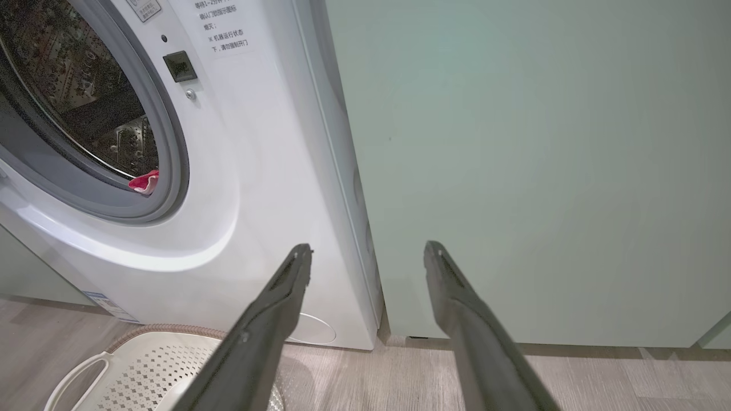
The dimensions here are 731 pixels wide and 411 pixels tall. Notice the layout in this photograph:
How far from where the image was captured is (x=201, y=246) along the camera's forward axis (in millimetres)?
387

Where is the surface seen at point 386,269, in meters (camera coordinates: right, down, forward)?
(0.026, 0.077, 0.336)

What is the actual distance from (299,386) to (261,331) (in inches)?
19.86

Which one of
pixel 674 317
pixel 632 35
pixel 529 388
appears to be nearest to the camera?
pixel 529 388

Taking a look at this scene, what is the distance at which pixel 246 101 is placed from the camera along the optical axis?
0.730ft

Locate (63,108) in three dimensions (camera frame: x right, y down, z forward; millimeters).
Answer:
(-483, -156, 420)

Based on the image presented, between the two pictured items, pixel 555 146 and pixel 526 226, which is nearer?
pixel 555 146

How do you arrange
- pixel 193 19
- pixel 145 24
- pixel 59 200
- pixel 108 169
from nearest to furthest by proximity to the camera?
pixel 193 19 → pixel 145 24 → pixel 59 200 → pixel 108 169

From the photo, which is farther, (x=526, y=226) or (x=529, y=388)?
(x=526, y=226)

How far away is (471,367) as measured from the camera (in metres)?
0.066

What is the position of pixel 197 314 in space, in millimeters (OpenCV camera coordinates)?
(-308, 202, 509)

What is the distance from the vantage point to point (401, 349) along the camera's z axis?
0.503 m

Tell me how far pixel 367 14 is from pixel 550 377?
554 mm

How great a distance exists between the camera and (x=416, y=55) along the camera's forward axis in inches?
7.47

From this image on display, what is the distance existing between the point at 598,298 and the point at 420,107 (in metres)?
0.311

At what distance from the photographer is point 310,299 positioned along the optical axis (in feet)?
1.317

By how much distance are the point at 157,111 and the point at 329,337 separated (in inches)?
15.82

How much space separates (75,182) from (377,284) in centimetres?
46.7

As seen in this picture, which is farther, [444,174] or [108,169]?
[108,169]

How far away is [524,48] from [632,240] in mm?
219

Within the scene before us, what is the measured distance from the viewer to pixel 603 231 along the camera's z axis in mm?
256

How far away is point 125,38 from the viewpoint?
0.222m

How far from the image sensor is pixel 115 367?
0.428 meters
